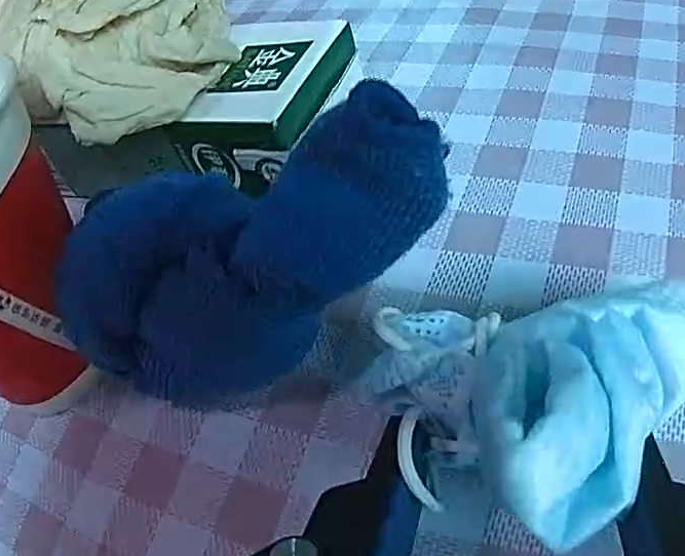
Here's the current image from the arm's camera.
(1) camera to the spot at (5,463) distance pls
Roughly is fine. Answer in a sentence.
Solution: The range from the camera to the spot at (5,463) is 162 millimetres.
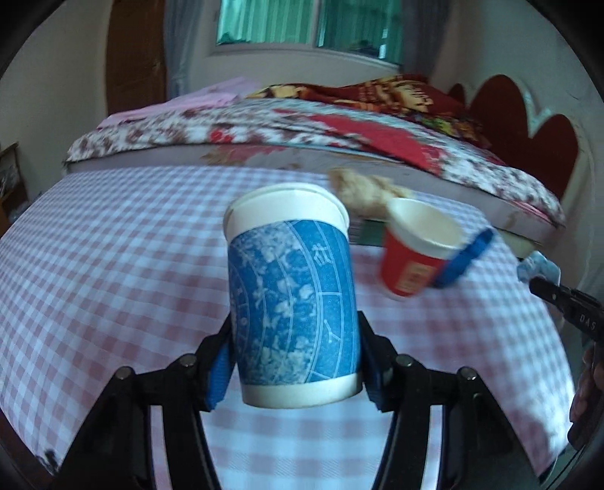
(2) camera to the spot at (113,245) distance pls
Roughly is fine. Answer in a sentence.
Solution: The range from the camera to the spot at (113,245) is 227 millimetres.
